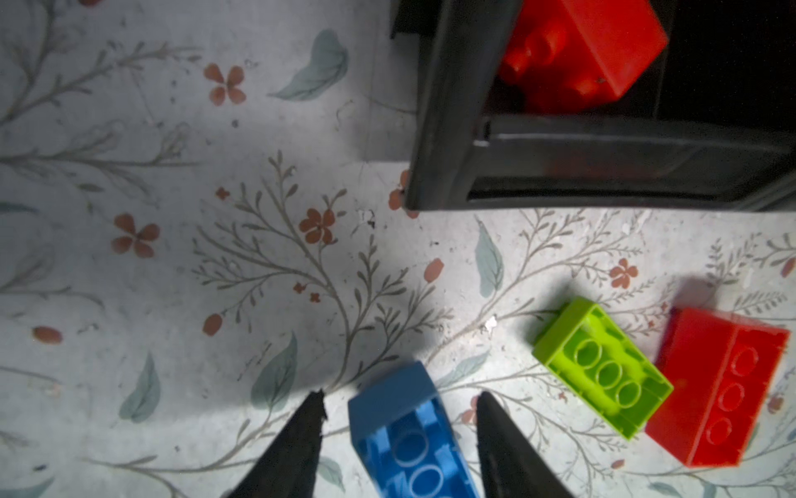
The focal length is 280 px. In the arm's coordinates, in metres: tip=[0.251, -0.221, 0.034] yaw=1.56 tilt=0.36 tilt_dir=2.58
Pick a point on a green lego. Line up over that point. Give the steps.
Green lego: at (584, 348)
Going straight down, the gripper lands at: (396, 403)
Offset right in the picture ≈ 0.085 m
Offset up in the picture ≈ 0.005 m
Picture right, in the arm's axes = (cos(yaw), sin(yaw)) = (cos(1.56), sin(1.56)) = (0.011, 1.000)
Picture up, in the arm's axes = (-sin(yaw), cos(yaw)) = (-1.000, 0.011)
Move = offset right * picture right + offset up * picture up = 0.085 * (0.011, 1.000) + 0.005 * (-1.000, 0.011) = (-0.004, 0.085) m
New position = tip + move = (0.251, -0.221) + (-0.004, 0.085) = (0.247, -0.136) m
Distance to move = sqrt((-0.004)^2 + 0.085^2) = 0.085 m
Lined up before the move (within 0.02 m)? 0.085 >= 0.02, so no
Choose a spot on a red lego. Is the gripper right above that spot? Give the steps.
Red lego: at (719, 355)
Going straight down, the gripper lands at: (396, 403)
Offset right in the picture ≈ 0.135 m
Offset up in the picture ≈ 0.004 m
Picture right, in the arm's axes = (cos(yaw), sin(yaw)) = (cos(1.56), sin(1.56)) = (0.011, 1.000)
Picture up, in the arm's axes = (-sin(yaw), cos(yaw)) = (-1.000, 0.011)
Move = offset right * picture right + offset up * picture up = 0.135 * (0.011, 1.000) + 0.004 * (-1.000, 0.011) = (-0.003, 0.135) m
New position = tip + move = (0.251, -0.221) + (-0.003, 0.135) = (0.248, -0.086) m
Distance to move = sqrt((-0.003)^2 + 0.135^2) = 0.135 m
Lined up (within 0.02 m)? 0.135 >= 0.02, so no
